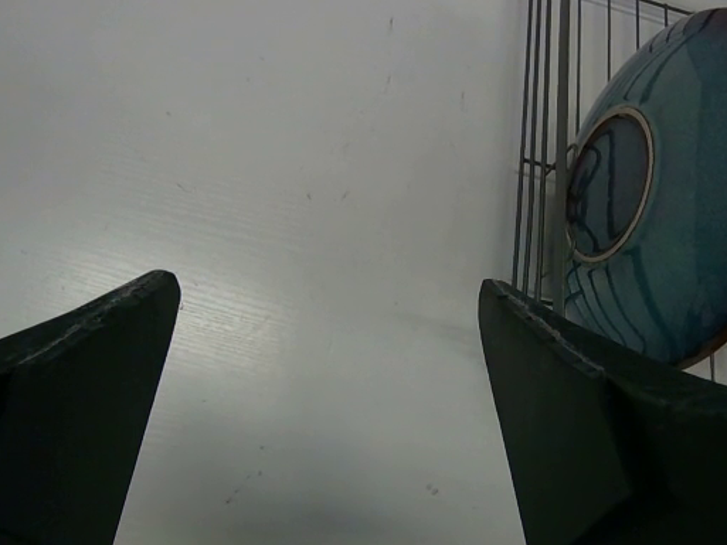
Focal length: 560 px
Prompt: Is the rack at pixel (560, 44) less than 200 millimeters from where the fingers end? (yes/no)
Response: no

